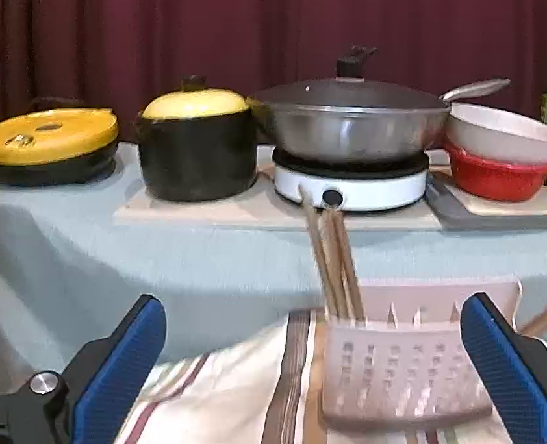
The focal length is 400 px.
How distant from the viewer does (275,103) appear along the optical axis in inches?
20.88

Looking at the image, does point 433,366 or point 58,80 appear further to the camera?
point 58,80

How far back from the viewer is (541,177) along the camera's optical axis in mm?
550

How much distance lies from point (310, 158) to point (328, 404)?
338 millimetres

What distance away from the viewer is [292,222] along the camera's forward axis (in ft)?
1.920

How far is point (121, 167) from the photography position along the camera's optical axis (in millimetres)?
791

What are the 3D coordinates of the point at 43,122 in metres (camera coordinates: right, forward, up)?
(-0.493, 0.726, 0.199)

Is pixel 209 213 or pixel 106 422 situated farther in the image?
pixel 209 213

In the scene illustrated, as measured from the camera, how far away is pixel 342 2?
2.724 ft

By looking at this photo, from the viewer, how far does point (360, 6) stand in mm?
833

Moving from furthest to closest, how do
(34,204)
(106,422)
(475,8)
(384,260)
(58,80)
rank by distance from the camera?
(58,80)
(475,8)
(34,204)
(384,260)
(106,422)

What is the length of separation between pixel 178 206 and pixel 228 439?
388mm

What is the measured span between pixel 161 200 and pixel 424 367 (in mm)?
499

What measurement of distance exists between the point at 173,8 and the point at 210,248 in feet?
2.280

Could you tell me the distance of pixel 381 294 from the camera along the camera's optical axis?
1.139 ft

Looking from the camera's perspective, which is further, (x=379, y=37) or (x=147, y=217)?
(x=379, y=37)

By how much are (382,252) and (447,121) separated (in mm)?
255

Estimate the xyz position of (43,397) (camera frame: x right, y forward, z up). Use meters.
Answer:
(-0.050, 0.070, -0.038)

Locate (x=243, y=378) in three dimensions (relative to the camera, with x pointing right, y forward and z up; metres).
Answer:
(-0.039, 0.455, -0.188)

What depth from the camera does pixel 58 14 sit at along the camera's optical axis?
0.885m

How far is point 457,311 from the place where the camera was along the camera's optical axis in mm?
340

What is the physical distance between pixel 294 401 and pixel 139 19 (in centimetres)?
94.4

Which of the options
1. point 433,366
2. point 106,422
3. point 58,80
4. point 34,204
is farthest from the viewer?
point 58,80
